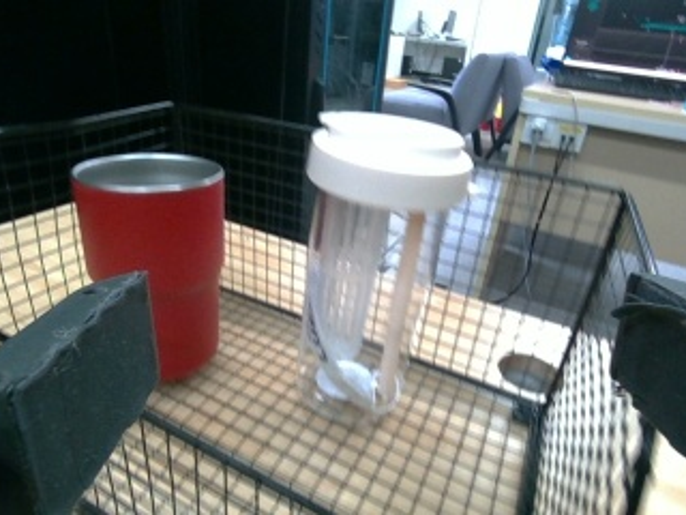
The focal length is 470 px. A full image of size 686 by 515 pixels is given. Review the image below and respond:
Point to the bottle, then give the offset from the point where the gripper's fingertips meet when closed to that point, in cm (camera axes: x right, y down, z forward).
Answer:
(374, 258), offset (0.7, -0.6, 12.6)

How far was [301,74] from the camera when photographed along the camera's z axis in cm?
138.2

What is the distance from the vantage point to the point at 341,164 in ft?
0.73

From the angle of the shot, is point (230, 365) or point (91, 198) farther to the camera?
point (230, 365)

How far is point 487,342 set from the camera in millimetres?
387

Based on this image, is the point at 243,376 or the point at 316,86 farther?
the point at 316,86

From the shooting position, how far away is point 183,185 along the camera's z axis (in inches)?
9.98

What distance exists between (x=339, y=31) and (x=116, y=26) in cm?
66.3

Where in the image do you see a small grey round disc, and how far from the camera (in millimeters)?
[528,372], 360 millimeters

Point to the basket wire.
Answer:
[575,355]

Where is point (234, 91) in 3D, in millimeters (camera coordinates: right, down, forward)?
(-328, -504, 1411)

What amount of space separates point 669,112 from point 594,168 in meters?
0.23

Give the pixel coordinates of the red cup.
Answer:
(153, 267)

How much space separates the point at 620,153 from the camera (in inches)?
52.16

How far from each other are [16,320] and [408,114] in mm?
3090

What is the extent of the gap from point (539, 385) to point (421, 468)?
0.13 metres

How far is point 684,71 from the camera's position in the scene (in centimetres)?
151.4

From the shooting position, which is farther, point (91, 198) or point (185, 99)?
point (185, 99)

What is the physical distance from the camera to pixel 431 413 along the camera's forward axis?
0.31 meters

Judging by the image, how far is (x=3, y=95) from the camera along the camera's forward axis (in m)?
1.08

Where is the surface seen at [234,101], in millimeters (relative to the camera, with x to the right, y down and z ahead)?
(-331, -476, 1424)
